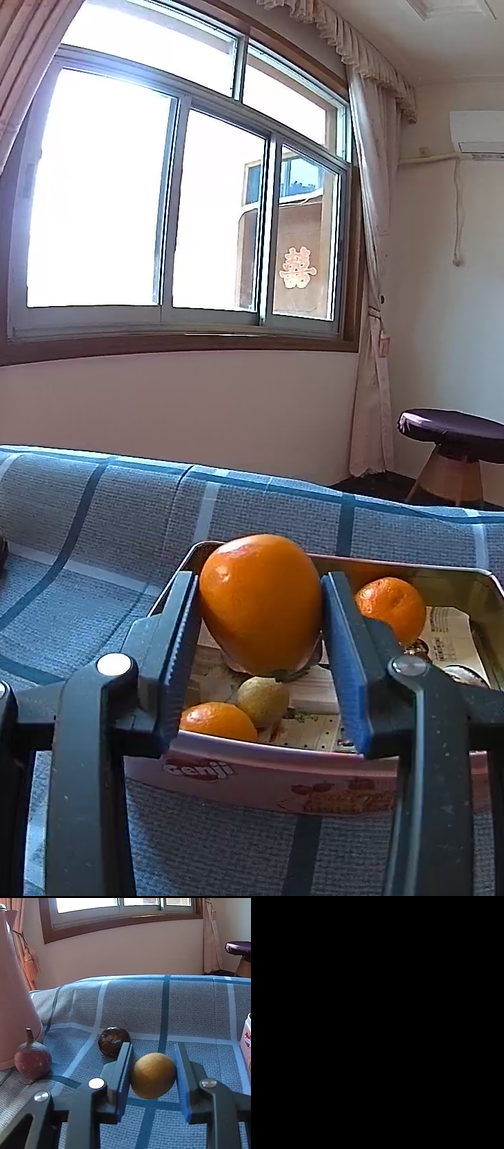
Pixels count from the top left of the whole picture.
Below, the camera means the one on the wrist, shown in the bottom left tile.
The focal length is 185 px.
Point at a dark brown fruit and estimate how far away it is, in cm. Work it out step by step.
Position in the image: (112, 1041)
Endpoints: (101, 1053), (123, 1028)
Size in pixels = sqrt((123 - 101)**2 + (1053 - 1028)**2) = 33 px
Actual size ~ 4.4 cm
Distance from the camera = focal length * actual size / size in pixels = 185 * 4.4 / 33 = 24.7 cm
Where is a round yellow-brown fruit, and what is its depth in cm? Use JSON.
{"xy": [153, 1079], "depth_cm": 9.4}
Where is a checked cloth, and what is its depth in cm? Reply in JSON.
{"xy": [188, 1007], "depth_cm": 27.7}
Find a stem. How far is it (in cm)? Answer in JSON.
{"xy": [30, 1036], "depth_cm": 19.6}
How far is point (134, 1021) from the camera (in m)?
0.276
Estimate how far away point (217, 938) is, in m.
2.169
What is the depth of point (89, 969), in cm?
113.9
